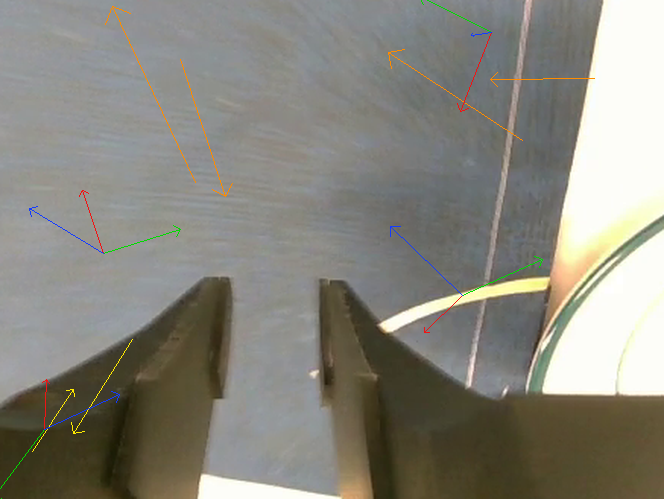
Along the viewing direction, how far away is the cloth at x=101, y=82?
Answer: Looks like 7.5 in.
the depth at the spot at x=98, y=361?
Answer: It's 3.6 in away.
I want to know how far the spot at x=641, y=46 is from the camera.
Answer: Somewhere near 6.2 in.
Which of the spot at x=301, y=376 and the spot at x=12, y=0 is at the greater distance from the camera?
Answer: That's the spot at x=301, y=376.
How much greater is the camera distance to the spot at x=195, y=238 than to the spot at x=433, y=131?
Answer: The spot at x=195, y=238 is farther by 1.3 in.
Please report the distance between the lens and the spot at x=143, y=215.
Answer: The spot at x=143, y=215 sits about 8.3 in away.
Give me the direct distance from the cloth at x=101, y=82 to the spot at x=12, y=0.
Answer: That's roughly 1.5 in.
